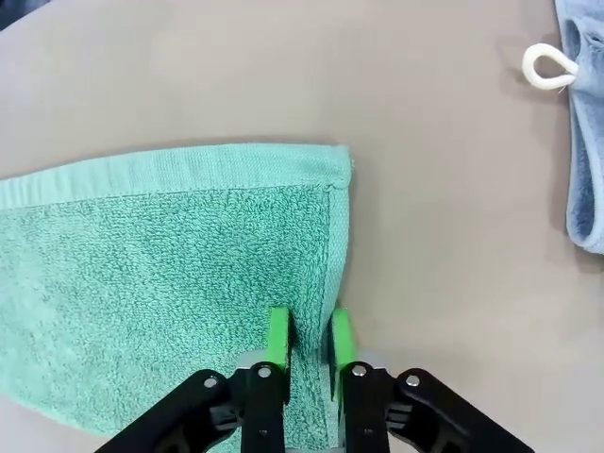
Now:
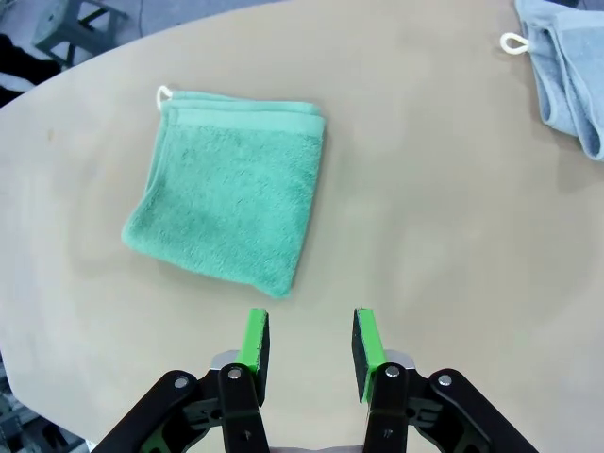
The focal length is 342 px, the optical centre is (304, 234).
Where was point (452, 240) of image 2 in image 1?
hidden
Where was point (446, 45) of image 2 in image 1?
[403, 61]
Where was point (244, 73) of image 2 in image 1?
[27, 142]
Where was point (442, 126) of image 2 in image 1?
[373, 256]
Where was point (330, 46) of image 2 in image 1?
[148, 76]
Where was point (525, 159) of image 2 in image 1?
[520, 301]
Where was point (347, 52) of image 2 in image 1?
[179, 87]
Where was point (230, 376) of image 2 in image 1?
on the gripper
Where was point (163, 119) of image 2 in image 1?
out of view
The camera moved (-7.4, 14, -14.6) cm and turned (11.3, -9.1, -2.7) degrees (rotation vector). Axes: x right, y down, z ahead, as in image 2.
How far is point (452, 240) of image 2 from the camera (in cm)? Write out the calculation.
In image 1: hidden, so can't triangulate
Depth ≈ 29.0 cm
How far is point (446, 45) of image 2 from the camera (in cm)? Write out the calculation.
In image 1: (403, 61)
Lens distortion: too large to triangulate
Depth ≈ 28.1 cm
